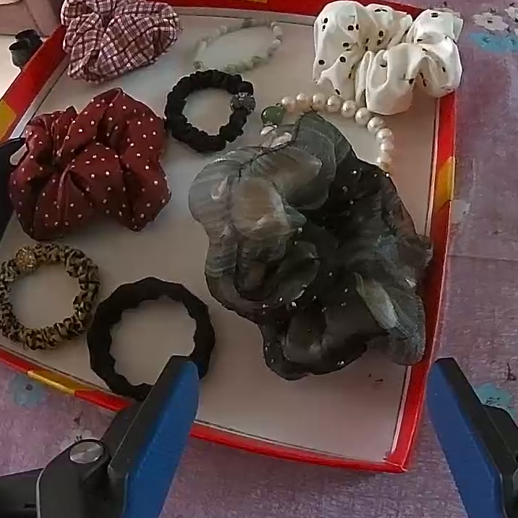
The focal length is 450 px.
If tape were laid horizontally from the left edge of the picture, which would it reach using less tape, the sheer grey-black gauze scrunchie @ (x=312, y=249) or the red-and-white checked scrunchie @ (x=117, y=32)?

the red-and-white checked scrunchie

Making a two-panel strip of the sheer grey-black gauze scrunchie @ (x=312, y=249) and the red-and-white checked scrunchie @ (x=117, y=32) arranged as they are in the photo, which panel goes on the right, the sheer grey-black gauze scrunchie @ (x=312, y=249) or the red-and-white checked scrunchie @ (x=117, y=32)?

the sheer grey-black gauze scrunchie

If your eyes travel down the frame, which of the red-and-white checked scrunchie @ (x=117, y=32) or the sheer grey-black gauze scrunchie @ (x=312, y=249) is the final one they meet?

the sheer grey-black gauze scrunchie

